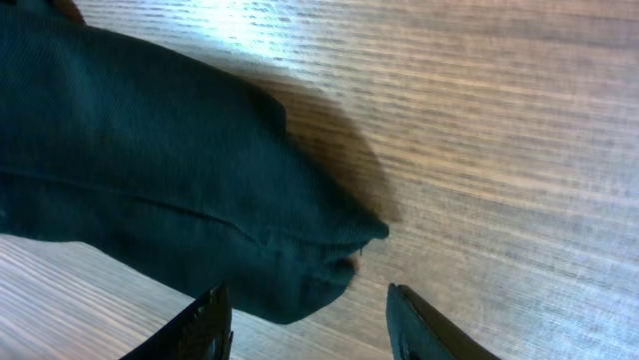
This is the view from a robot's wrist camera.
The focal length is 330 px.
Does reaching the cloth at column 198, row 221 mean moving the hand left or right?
left
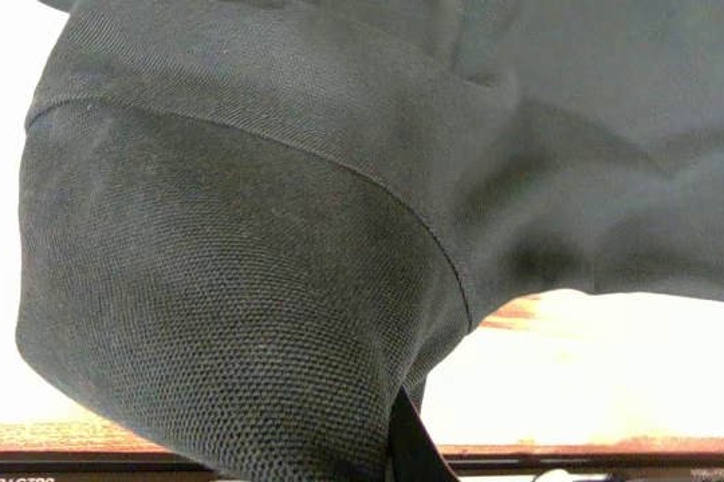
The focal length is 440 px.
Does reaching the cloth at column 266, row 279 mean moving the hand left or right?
left
